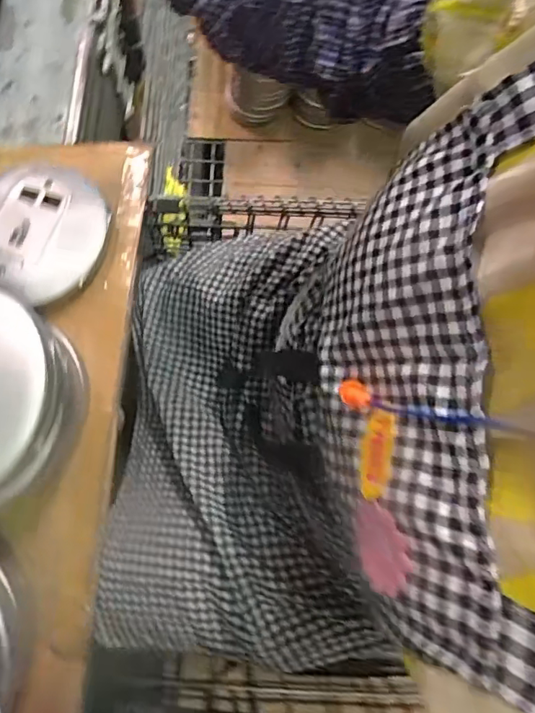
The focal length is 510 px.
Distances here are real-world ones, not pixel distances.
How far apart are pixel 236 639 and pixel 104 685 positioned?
27.9cm

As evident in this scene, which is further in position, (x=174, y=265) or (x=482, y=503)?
(x=174, y=265)

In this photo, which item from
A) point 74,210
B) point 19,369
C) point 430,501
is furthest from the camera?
point 74,210

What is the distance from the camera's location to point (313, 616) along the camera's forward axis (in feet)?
1.803

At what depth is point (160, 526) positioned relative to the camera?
0.593 m

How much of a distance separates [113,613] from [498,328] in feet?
1.696

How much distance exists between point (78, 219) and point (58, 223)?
0.017m

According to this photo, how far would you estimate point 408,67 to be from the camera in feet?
1.044

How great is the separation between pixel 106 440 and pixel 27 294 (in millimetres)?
131

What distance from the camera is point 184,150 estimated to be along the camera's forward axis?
109.4 centimetres

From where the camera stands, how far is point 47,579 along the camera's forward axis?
375mm

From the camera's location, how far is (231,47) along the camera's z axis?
361 mm

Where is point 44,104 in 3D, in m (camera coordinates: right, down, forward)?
(-0.241, -0.274, 0.468)

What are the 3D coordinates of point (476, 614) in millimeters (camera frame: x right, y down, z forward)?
(73, 93, 239)

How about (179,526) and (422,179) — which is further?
(179,526)

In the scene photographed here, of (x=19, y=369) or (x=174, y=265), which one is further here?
(x=174, y=265)

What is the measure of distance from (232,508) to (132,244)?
0.972ft

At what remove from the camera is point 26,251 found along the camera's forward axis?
38.0cm

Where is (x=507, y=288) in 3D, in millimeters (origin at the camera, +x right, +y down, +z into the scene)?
(93, -33, 233)

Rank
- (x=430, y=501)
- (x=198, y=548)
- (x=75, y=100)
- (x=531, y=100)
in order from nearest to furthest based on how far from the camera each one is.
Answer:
(x=531, y=100) → (x=430, y=501) → (x=75, y=100) → (x=198, y=548)

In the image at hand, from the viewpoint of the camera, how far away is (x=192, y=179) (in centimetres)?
106.6

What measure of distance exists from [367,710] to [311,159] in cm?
94.9

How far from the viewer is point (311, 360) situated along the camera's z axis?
0.448 metres
